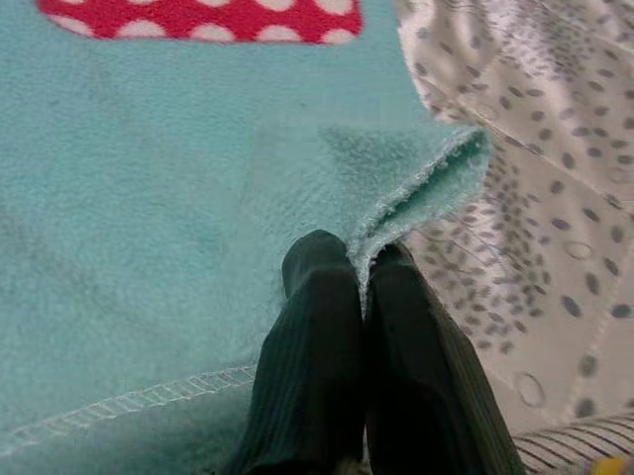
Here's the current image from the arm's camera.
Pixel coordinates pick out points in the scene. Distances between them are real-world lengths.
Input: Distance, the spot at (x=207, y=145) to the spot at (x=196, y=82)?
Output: Roughly 3.2 centimetres in a straight line.
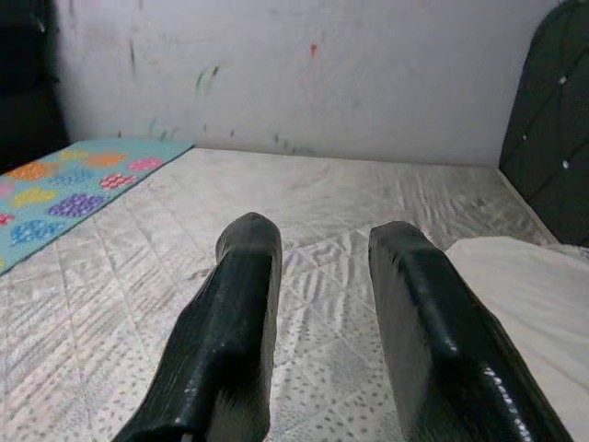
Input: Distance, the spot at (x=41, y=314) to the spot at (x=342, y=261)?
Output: Roughly 60.4 centimetres in a straight line.
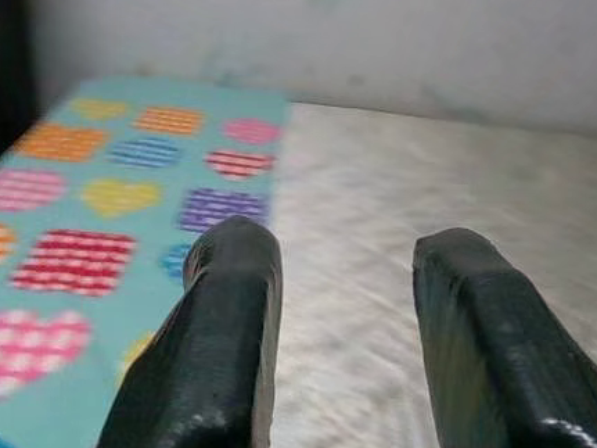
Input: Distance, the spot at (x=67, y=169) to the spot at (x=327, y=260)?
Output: Roughly 47.2 centimetres in a straight line.
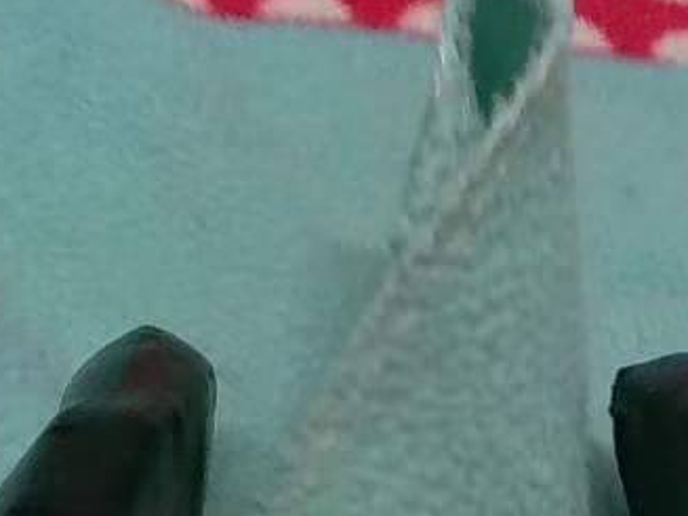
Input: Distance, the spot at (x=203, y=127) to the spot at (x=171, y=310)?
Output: Roughly 3.5 centimetres in a straight line.
